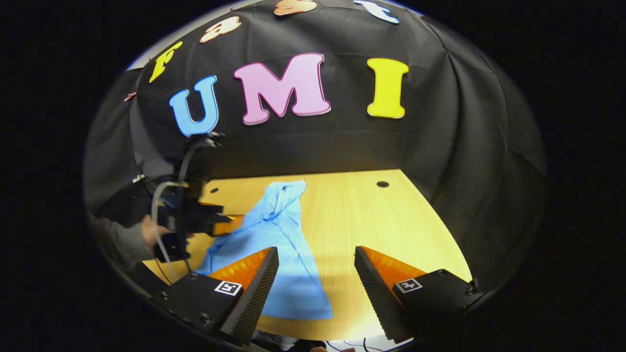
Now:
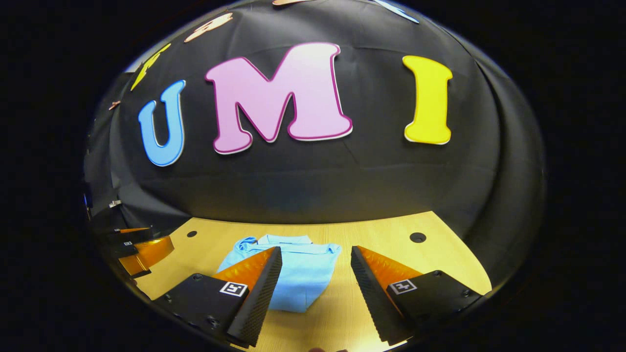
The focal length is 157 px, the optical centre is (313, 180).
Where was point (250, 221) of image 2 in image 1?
[263, 173]
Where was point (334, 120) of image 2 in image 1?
[319, 103]
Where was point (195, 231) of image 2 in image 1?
[217, 188]
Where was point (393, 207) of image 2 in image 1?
[365, 162]
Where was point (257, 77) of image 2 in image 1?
[271, 77]
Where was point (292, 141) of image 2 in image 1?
[294, 116]
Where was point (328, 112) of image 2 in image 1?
[316, 98]
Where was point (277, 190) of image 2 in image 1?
[284, 148]
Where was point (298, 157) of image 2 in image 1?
[298, 126]
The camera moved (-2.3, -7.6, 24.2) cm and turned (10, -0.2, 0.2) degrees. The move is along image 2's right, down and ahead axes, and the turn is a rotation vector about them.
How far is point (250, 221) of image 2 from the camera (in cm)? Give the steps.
Match in image 1: (263, 173)
Lens distortion: too large to triangulate
Depth by eye ≈ 53.2 cm
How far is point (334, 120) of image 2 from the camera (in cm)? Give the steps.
Match in image 1: (319, 103)
Lens distortion: too large to triangulate
Depth by eye ≈ 33.3 cm
